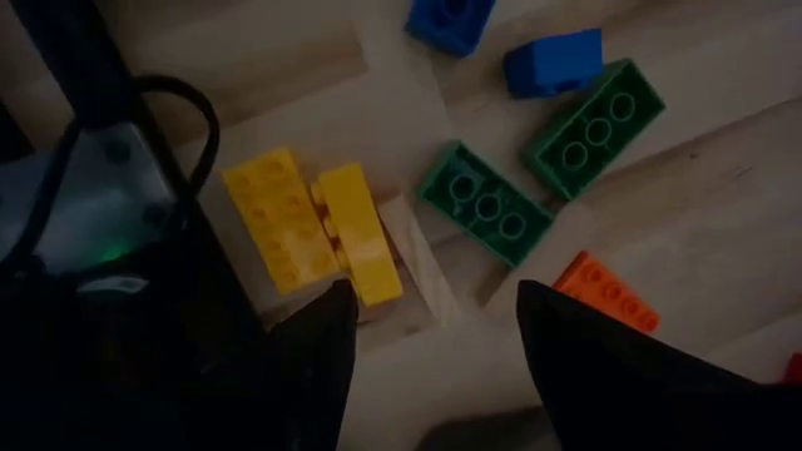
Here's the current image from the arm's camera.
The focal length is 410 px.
Which direction, right or left, would a robot push the yellow brick at 341,193 to get it to the green brick at 466,189? Answer: right
If the robot picked up the green brick at 466,189, which way would it have to carry it in the image to reach the square blue brick at 446,23, down or up? Answer: up
Which way in the image, up or down, should the robot move the square blue brick at 446,23 to put it at the yellow brick at 341,193? Answer: down
